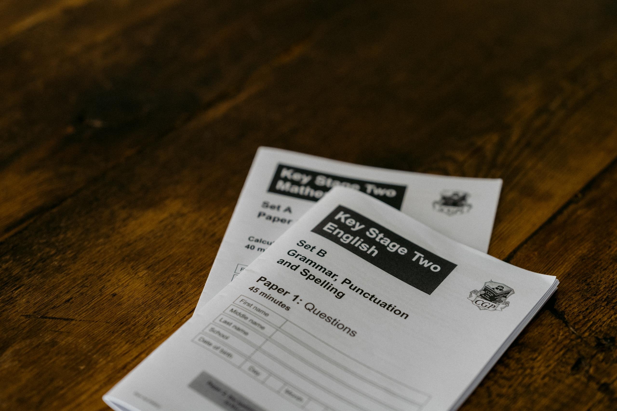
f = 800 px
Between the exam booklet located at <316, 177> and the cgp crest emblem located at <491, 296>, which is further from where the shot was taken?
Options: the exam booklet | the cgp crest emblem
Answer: the exam booklet
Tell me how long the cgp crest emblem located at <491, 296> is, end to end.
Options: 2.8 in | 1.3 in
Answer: 1.3 in
